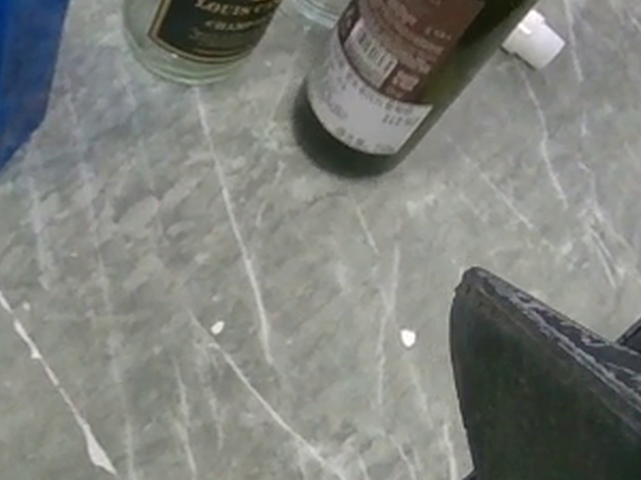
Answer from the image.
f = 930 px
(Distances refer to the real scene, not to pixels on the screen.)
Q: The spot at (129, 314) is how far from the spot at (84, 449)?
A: 70 millimeters.
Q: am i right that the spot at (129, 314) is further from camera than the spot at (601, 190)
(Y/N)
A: N.
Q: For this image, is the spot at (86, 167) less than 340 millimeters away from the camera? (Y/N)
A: N.
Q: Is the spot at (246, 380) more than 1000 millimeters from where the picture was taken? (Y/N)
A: N.
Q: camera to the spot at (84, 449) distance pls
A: 427 millimeters.
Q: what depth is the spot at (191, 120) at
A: 519 millimeters.
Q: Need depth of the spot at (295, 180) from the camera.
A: 527 millimeters.
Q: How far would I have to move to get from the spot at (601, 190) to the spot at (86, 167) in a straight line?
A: 327 millimeters.
